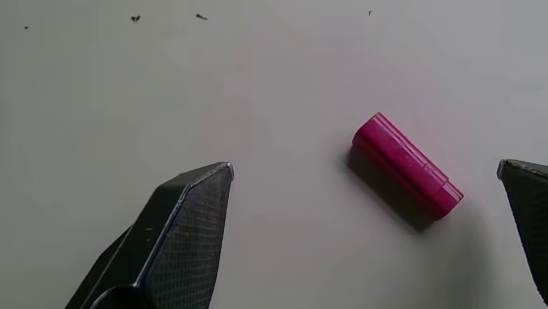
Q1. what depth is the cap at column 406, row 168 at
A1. Depth: 4.1 inches.

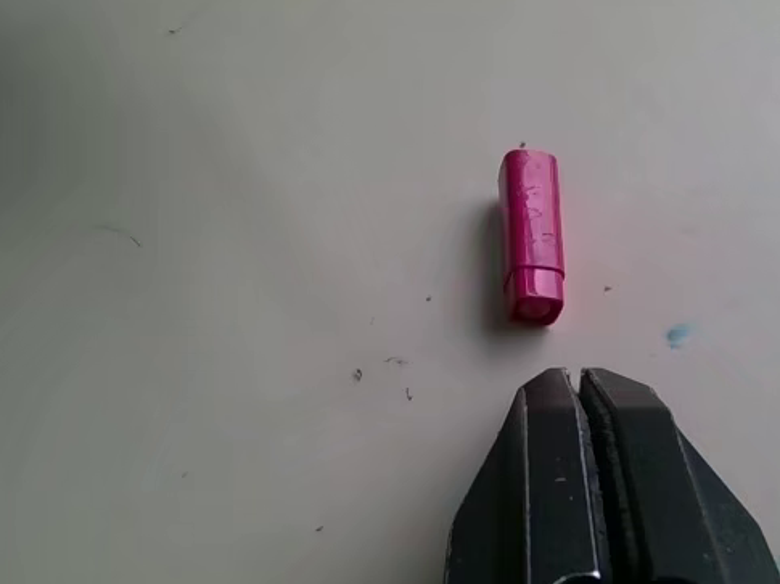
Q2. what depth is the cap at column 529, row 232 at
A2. Depth: 4.3 inches.

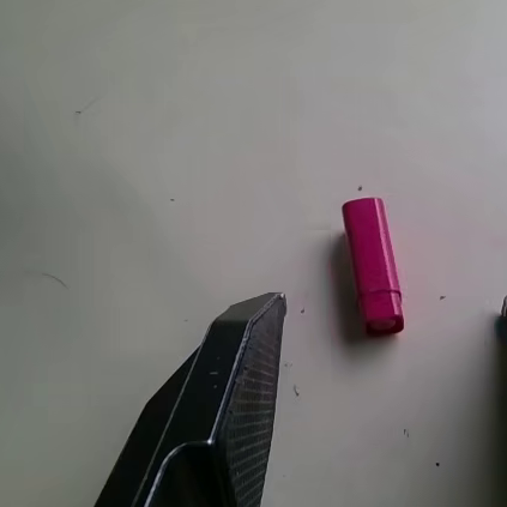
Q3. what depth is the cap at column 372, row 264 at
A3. Depth: 3.9 inches.

